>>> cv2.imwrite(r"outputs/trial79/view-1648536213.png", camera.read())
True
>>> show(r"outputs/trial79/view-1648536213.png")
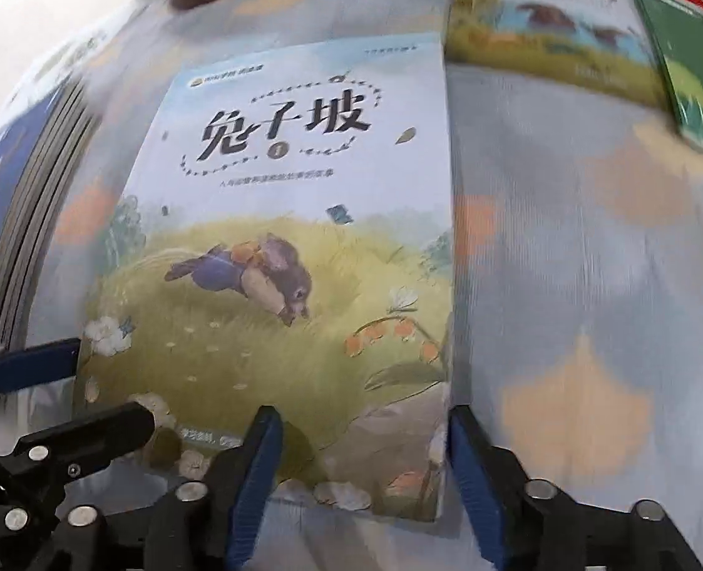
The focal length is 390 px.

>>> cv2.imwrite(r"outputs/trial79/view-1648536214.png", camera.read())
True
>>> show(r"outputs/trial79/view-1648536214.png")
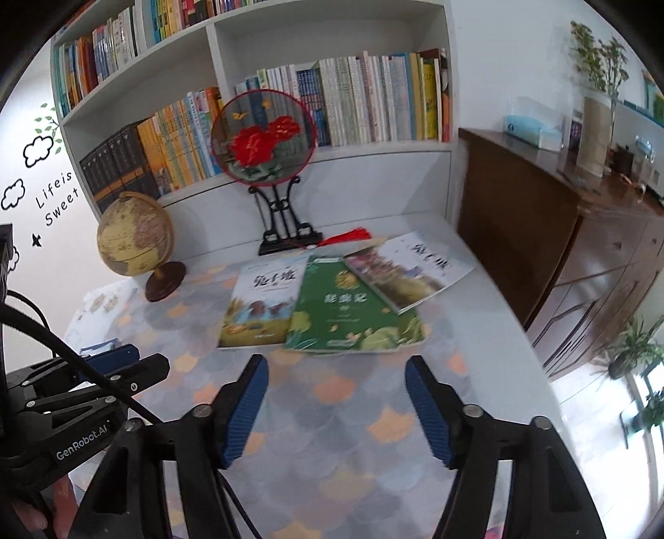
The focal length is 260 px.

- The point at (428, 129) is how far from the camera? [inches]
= 19.8
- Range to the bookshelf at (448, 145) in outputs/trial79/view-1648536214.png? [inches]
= 19.5
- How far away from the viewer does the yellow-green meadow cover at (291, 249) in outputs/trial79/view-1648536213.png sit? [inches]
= 5.8
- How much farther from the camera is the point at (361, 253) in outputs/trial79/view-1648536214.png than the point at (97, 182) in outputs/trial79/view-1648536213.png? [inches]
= 11.3
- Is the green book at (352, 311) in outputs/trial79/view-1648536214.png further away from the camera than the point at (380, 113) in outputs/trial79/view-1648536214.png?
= Nope.
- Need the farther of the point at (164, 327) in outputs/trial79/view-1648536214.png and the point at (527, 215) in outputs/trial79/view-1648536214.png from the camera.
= point at (164, 327) in outputs/trial79/view-1648536214.png
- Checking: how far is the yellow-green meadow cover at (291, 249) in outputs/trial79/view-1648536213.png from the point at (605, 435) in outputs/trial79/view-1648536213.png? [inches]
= 5.2
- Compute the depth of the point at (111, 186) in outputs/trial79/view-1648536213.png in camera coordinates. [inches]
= 7.6
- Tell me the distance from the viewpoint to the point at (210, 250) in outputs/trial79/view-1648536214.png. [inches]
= 24.6
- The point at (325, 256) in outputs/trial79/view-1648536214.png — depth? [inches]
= 20.2
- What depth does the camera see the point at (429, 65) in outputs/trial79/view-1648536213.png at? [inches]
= 6.7
